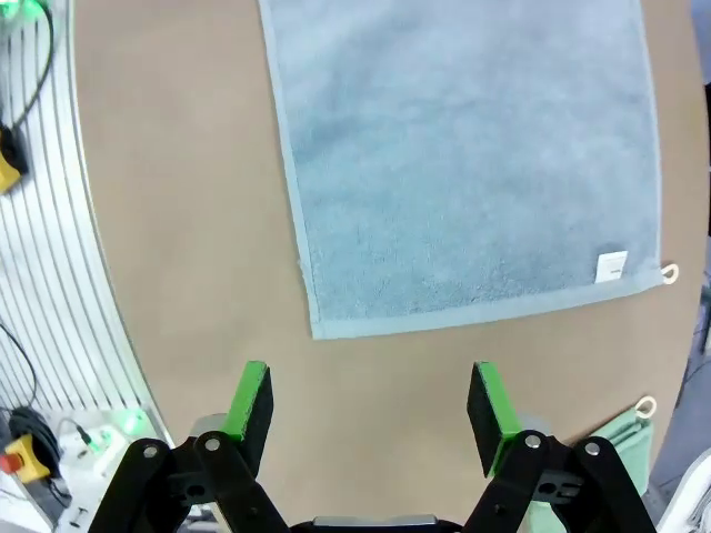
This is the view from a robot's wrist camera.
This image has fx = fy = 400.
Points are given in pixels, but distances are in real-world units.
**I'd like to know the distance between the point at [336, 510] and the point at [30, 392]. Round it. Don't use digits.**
Fifty-five centimetres.

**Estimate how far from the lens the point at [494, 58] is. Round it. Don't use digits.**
Twenty-seven centimetres.

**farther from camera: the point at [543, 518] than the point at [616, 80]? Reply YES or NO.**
YES.

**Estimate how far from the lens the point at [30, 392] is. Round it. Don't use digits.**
Fifty-one centimetres.

